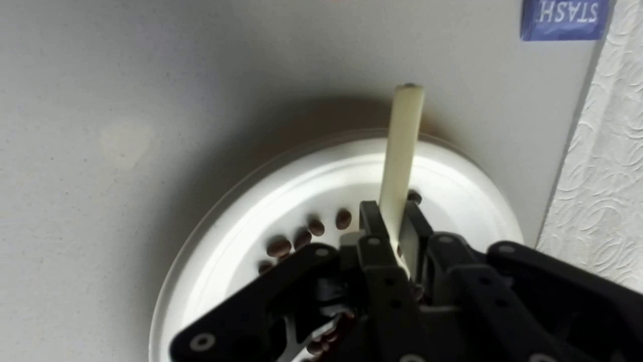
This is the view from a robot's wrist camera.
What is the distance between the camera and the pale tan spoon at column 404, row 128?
About 14 centimeters.
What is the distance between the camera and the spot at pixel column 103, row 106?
About 16 centimeters.
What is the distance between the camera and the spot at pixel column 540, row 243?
About 25 centimeters.
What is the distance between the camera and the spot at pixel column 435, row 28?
About 20 centimeters.
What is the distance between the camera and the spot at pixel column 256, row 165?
About 18 centimeters.
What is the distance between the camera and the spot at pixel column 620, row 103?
About 25 centimeters.
